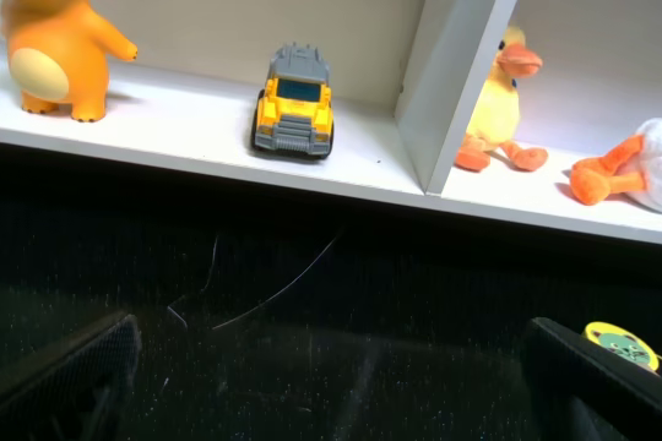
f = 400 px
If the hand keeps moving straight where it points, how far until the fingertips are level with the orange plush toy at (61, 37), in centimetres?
Approximately 23.3 centimetres.
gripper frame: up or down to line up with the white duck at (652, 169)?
The gripper should go down.
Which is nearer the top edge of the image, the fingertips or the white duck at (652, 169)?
The white duck at (652, 169) is nearer the top of the image than the fingertips.
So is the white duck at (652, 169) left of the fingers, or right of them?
The white duck at (652, 169)? right.
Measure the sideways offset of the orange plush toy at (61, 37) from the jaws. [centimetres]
That's 18.1 centimetres left.
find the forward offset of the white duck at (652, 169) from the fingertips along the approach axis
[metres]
Around 0.260 metres to go.
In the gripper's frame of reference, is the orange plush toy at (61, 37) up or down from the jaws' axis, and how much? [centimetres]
Shift 6.8 centimetres up.
